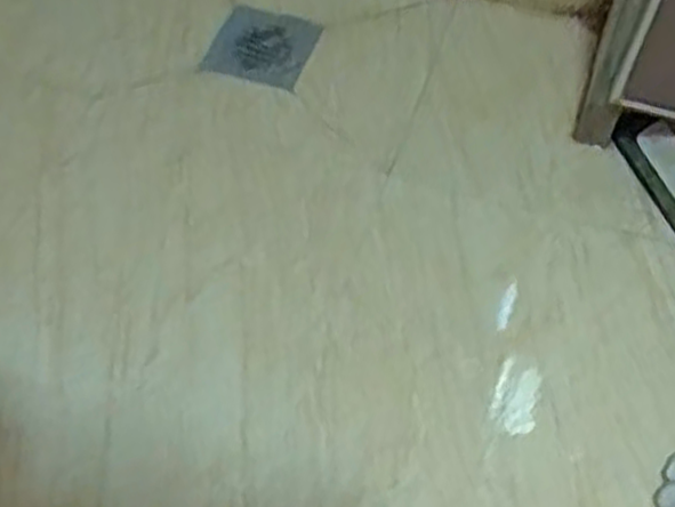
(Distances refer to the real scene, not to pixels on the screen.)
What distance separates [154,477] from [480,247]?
0.323 metres

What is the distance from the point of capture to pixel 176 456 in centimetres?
63.4

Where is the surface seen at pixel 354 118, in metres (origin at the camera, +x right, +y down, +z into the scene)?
(0.016, -0.126, 0.815)

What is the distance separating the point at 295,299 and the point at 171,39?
31.7 cm

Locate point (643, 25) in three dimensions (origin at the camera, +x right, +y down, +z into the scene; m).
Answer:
(0.232, -0.172, 0.664)

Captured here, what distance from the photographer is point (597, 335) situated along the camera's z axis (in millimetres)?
689

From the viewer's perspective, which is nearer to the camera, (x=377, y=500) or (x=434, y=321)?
(x=377, y=500)

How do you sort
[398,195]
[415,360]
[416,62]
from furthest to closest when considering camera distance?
[416,62]
[398,195]
[415,360]

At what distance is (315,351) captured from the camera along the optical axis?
0.677m

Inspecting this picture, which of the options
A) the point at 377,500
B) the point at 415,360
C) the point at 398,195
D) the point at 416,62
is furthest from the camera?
the point at 416,62

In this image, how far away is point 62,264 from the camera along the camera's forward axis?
28.17 inches

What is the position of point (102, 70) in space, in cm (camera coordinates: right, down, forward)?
(-23.3, -18.1, 86.2)

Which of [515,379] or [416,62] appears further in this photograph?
[416,62]

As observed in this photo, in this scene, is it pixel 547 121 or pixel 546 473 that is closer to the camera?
pixel 546 473

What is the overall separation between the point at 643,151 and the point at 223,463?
453mm

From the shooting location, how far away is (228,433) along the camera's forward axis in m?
0.640

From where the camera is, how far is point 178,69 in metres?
0.842

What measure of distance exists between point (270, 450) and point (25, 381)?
20.0 cm

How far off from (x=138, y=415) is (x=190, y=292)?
0.370 feet

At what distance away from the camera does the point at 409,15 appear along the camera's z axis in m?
0.909

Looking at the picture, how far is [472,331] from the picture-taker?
26.93 inches

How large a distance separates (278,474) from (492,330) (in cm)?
20.4

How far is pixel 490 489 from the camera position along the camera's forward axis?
2.017 feet
